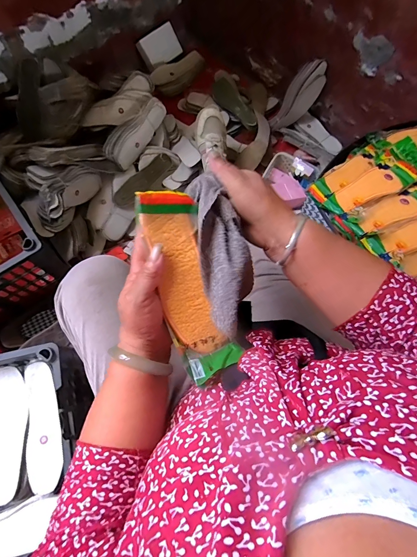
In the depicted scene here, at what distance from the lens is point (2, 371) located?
57.6 centimetres

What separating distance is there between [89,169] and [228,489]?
872mm

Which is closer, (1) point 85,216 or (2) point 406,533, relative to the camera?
(2) point 406,533

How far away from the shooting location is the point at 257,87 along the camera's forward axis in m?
1.184

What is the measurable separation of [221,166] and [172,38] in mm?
1145

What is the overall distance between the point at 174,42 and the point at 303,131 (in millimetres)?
613

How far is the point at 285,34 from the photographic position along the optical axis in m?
0.968

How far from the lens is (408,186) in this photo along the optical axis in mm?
591

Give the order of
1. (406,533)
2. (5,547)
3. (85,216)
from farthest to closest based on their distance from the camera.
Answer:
1. (85,216)
2. (5,547)
3. (406,533)

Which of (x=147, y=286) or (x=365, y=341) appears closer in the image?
(x=147, y=286)

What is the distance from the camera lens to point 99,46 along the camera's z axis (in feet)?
3.274

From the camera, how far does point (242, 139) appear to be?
3.518ft

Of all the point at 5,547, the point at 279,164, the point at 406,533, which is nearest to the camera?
the point at 406,533

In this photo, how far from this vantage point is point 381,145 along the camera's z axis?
68.4 centimetres

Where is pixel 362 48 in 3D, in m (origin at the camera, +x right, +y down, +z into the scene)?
(0.440, -0.658, 0.840)

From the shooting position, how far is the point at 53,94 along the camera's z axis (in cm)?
85.8

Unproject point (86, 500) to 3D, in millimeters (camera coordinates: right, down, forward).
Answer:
(-110, 199, 264)

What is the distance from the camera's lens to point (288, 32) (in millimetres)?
955

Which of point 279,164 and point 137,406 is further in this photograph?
point 279,164

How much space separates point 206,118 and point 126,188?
30.5 cm

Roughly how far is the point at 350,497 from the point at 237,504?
65 millimetres

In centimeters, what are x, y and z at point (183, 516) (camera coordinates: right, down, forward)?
(-1.6, 15.3, 18.9)

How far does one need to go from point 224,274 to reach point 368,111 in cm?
96.7
